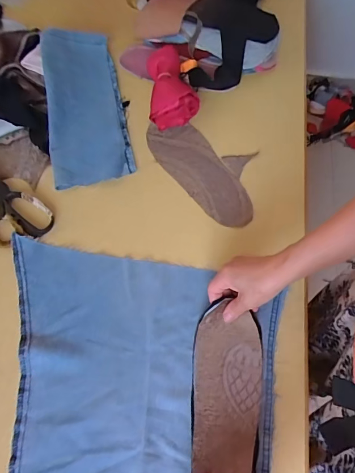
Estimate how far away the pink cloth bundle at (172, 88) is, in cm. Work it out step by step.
Edge pixels: (170, 45), (174, 127)
Actual span ≈ 13.1 cm
Span in the image = √((174 − 170)² + (127 − 45)²) = 82 px
Focal length ≈ 360 px
Depth = focal length × actual span / span in the image = 360 × 13.1 / 82 = 57.5 cm
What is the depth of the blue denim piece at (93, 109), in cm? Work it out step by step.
Edge pixels: (65, 29), (93, 184)
Actual span ≈ 24.6 cm
Span in the image = √((93 − 65)² + (184 − 29)²) = 158 px
Depth = focal length × actual span / span in the image = 360 × 24.6 / 158 = 56.1 cm
